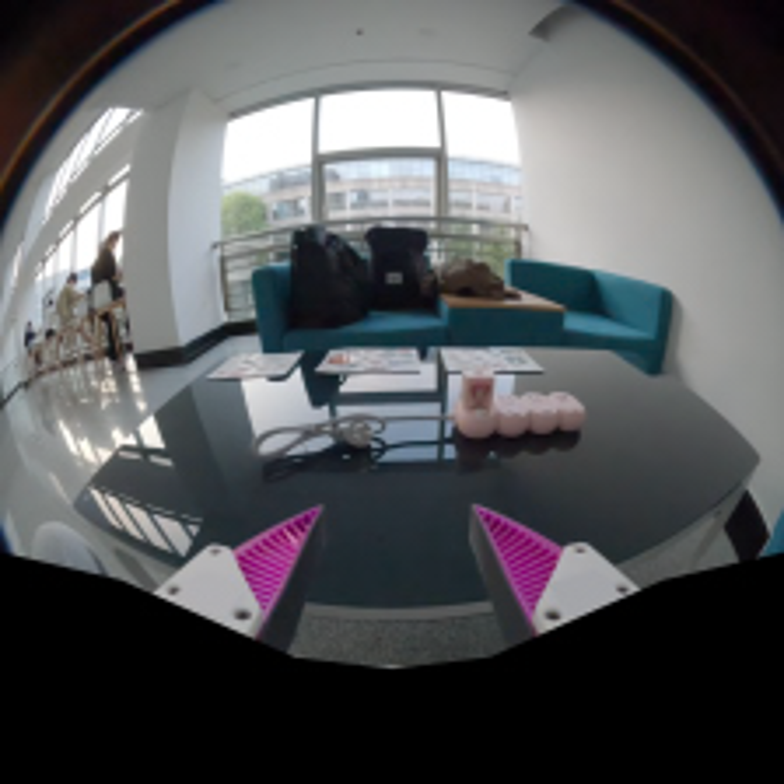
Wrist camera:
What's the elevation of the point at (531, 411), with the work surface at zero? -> Measured up from the work surface, the point at (531, 411) is at 3.1 cm.
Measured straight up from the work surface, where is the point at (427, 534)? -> Measured up from the work surface, the point at (427, 534) is at 0.0 cm.
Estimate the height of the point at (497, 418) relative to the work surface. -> The point at (497, 418) is 2.6 cm above the work surface.
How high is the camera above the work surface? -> The lens's height over the work surface is 22.1 cm.
